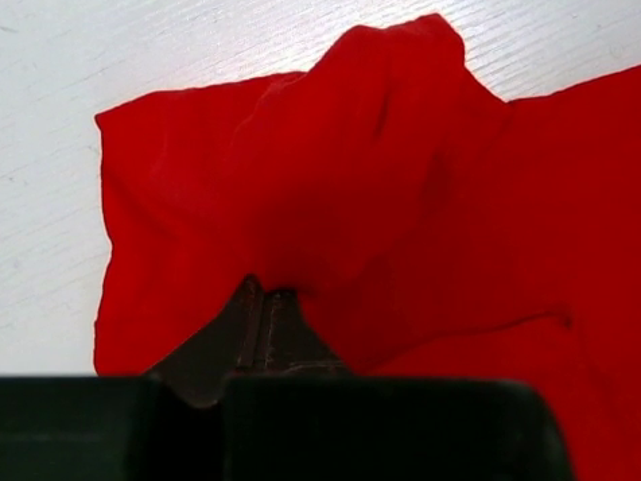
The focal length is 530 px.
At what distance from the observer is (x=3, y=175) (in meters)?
0.225

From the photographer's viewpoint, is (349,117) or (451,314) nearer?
(349,117)

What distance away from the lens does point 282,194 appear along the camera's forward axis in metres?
0.170

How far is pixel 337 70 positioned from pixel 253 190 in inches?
1.88

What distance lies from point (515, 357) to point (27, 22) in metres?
0.249

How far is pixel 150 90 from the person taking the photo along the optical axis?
21.7 centimetres

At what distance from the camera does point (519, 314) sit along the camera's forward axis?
22.0 centimetres

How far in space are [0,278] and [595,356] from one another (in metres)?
0.260

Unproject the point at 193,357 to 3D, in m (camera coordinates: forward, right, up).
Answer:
(0.087, -0.021, -0.019)

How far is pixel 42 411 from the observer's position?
0.033m

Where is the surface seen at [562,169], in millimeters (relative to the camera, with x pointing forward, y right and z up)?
(212, 95, 28)

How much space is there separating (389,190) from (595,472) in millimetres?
152

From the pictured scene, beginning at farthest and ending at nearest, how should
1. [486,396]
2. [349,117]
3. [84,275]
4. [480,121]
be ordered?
[84,275] → [480,121] → [349,117] → [486,396]

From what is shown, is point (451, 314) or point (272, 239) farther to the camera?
point (451, 314)

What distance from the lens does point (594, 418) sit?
22.5 centimetres

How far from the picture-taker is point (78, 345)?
0.234 meters

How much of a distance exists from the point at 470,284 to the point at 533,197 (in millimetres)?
43

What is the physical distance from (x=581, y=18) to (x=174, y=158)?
0.167 m

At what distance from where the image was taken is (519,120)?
209 mm

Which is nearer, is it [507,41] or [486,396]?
[486,396]

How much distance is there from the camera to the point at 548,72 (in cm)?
21.0

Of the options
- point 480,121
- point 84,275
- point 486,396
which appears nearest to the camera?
point 486,396

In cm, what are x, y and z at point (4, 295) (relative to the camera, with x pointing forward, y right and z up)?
(23.2, -14.4, -2.5)
